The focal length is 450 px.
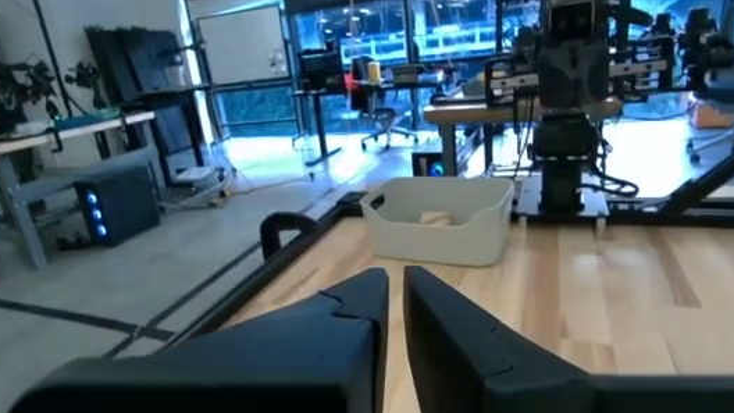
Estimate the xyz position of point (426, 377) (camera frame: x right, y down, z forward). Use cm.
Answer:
(1.1, 3.2, 8.3)

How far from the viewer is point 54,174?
3.024 m

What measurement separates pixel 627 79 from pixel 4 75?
3.962 m

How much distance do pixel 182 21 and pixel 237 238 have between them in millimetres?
3076

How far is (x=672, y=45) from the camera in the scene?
0.470 metres

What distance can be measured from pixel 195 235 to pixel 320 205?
3.049 ft

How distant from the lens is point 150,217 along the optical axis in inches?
132.89

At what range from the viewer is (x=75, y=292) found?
2465mm

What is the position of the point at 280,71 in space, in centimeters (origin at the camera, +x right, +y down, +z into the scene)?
(-92.8, -143.3, 476.1)

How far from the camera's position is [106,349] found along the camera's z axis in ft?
6.257

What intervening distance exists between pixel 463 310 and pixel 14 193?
349.2 centimetres

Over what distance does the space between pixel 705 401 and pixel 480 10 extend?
4498mm

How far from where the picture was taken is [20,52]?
137.08 inches

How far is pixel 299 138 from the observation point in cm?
495.3

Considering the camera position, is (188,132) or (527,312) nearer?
(527,312)

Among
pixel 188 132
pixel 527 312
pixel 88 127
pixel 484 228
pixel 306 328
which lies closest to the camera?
pixel 306 328

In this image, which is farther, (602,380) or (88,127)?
(88,127)

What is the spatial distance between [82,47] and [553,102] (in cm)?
451.4

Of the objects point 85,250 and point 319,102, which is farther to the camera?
point 319,102

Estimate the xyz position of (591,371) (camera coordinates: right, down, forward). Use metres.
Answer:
(0.194, 0.143, 0.394)

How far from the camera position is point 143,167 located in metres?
3.312

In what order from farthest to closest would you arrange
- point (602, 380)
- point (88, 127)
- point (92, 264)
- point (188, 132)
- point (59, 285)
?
point (188, 132) > point (88, 127) > point (92, 264) > point (59, 285) > point (602, 380)

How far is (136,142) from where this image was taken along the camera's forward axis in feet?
12.256
